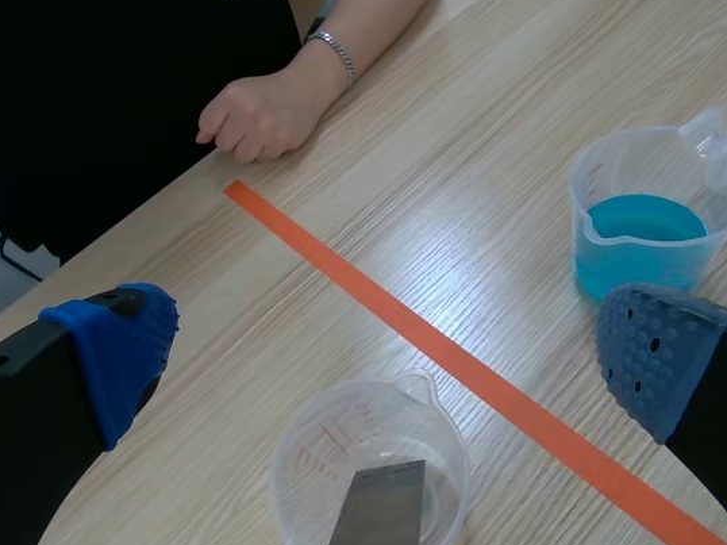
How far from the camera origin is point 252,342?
403 millimetres

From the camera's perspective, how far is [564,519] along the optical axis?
287 millimetres

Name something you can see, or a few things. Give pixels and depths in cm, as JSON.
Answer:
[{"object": "strip", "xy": [503, 395], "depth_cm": 33.5}]

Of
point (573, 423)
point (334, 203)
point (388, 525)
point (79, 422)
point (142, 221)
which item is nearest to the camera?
point (79, 422)

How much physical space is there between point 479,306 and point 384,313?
6.8 centimetres

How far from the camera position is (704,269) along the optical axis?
1.019 feet

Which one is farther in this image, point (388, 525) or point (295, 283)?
point (295, 283)

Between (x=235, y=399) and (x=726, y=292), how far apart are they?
0.334 m

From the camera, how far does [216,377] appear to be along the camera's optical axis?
0.391 metres

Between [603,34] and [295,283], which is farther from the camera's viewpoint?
[603,34]

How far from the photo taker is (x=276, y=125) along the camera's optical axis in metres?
0.481

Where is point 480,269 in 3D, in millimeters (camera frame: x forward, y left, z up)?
(395, -86, 2)

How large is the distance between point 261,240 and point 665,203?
1.014 ft

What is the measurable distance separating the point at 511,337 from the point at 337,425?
0.141 meters

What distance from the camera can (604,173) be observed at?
1.138 ft

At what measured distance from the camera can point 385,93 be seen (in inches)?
21.52

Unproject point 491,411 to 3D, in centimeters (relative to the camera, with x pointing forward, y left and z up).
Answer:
(33.1, -7.9, -8.7)

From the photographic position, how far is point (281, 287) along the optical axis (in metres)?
0.428
